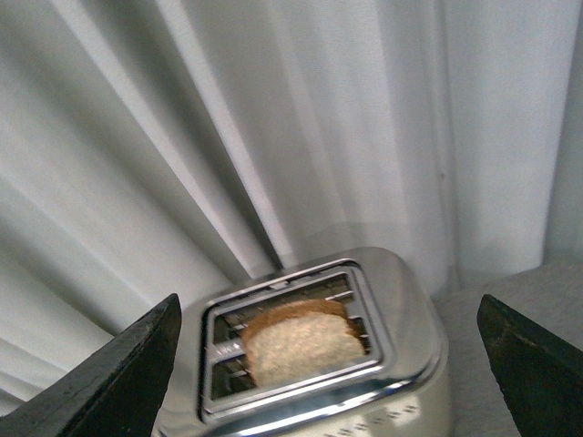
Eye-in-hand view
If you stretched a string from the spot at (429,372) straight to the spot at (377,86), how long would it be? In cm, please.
23.8 centimetres
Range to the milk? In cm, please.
not in frame
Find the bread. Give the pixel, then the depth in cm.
(296,350), 29.5 centimetres
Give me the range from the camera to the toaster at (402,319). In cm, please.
29.5 centimetres
